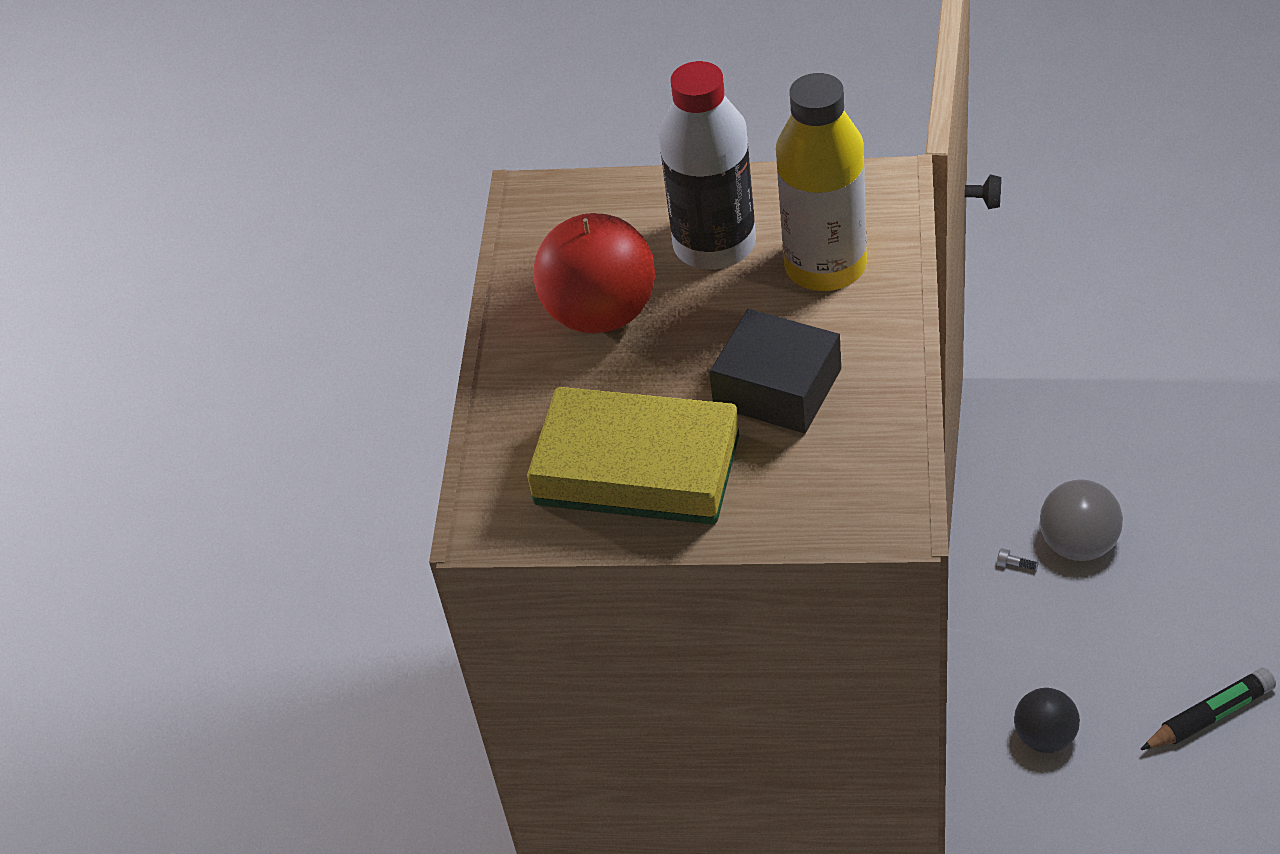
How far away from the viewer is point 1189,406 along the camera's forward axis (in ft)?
5.92

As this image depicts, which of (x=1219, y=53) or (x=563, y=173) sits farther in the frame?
(x=1219, y=53)

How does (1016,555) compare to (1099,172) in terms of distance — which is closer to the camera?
(1016,555)

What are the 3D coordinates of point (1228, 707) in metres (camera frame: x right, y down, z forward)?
(0.451, 0.215, 1.586)

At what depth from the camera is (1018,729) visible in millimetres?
1577

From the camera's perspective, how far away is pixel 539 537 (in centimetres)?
113.3

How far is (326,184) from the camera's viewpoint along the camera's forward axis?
211.6 cm

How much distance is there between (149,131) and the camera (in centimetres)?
220.1

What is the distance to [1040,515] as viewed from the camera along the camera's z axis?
66.74 inches

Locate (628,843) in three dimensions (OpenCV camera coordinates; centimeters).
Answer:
(-0.7, 27.0, 134.2)

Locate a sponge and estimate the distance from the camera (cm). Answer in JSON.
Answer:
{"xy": [634, 455], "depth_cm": 113.0}

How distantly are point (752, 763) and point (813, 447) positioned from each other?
0.22m

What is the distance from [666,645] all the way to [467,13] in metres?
1.27

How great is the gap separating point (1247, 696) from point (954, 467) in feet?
1.02

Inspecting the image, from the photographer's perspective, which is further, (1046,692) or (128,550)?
(128,550)

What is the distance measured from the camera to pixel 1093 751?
1.59 meters

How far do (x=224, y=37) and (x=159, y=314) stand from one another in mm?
426

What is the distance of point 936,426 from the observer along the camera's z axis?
1.15 m
